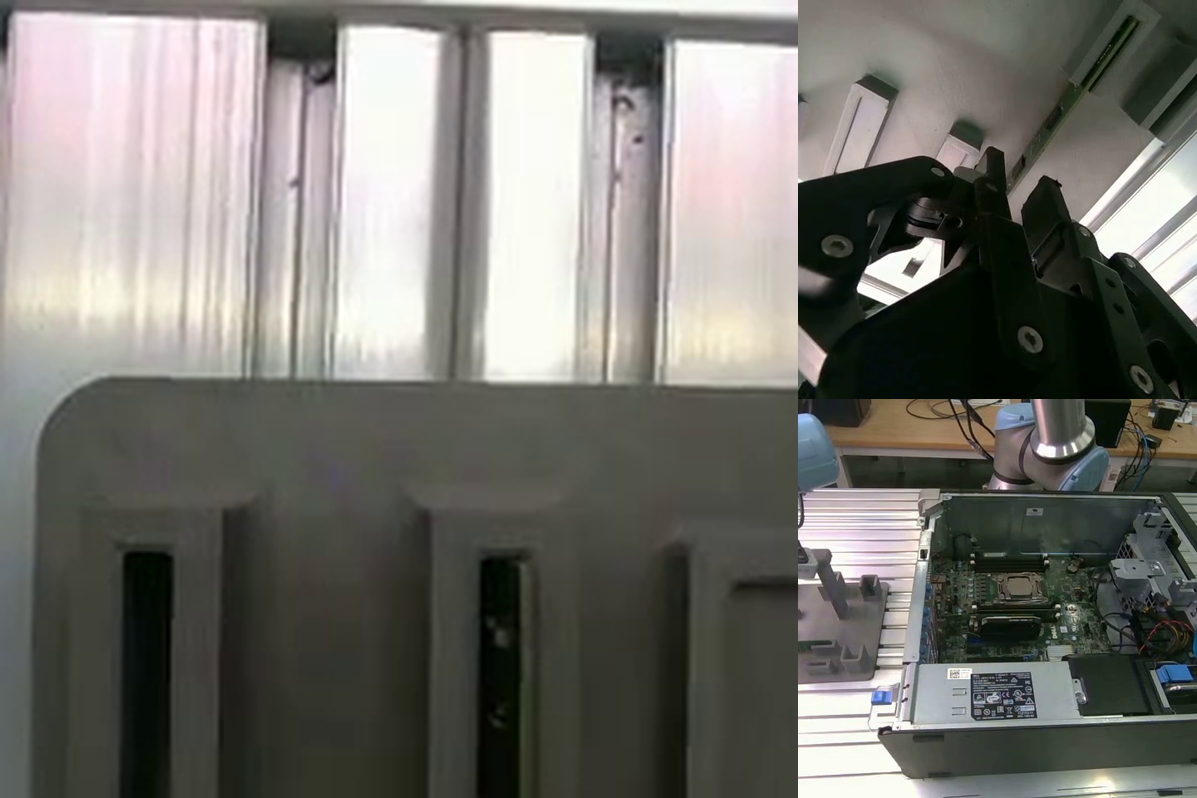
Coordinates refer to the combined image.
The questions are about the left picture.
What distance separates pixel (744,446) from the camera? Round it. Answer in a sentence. Seen from the camera, pixel (744,446) lies at a depth of 18 cm.
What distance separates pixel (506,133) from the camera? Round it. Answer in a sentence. Seen from the camera, pixel (506,133) lies at a depth of 19 cm.
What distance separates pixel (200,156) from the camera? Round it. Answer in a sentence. Seen from the camera, pixel (200,156) lies at a depth of 19 cm.
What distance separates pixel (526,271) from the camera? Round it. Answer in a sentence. Seen from the camera, pixel (526,271) lies at a depth of 19 cm.
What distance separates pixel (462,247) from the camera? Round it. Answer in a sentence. Seen from the camera, pixel (462,247) lies at a depth of 19 cm.
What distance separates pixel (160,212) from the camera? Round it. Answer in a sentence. Seen from the camera, pixel (160,212) lies at a depth of 19 cm.
